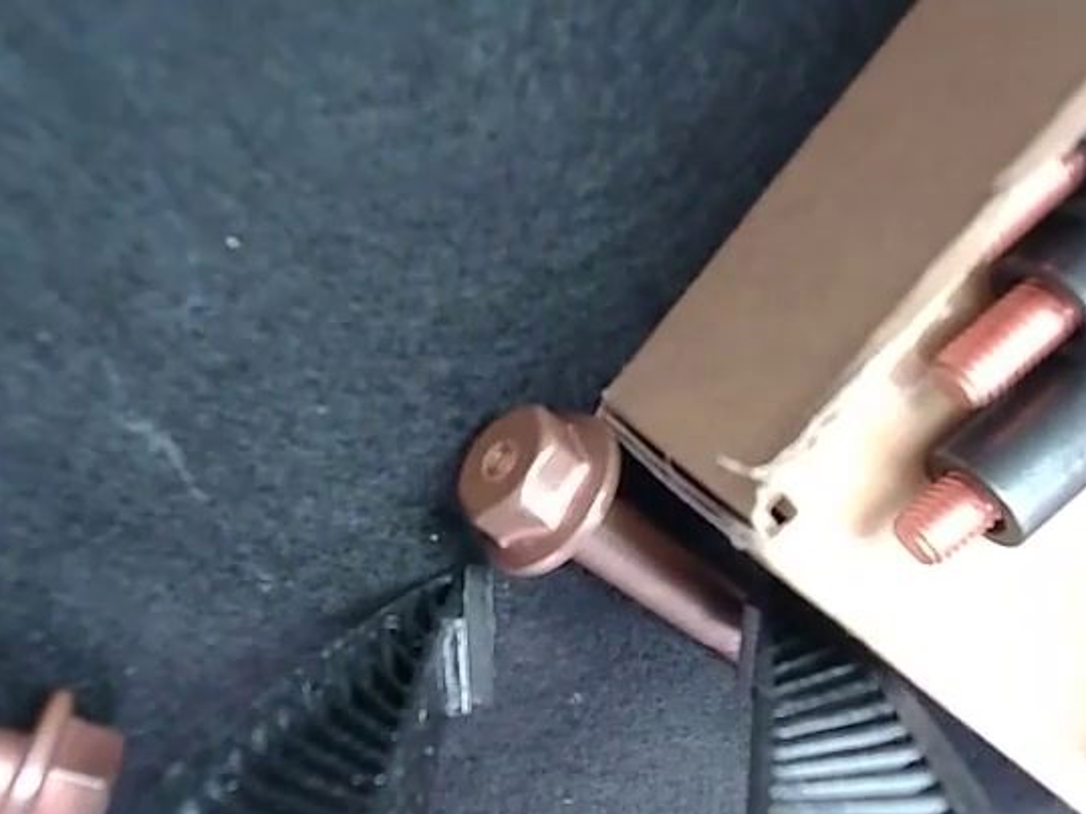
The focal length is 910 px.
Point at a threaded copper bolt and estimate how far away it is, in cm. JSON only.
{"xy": [952, 512], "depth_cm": 13.4}
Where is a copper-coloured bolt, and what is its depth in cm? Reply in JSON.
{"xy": [1028, 321], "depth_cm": 12.5}
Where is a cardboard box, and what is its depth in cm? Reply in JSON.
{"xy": [819, 371], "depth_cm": 9.7}
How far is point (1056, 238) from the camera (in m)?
0.125
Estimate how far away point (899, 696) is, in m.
0.102
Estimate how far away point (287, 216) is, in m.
0.103
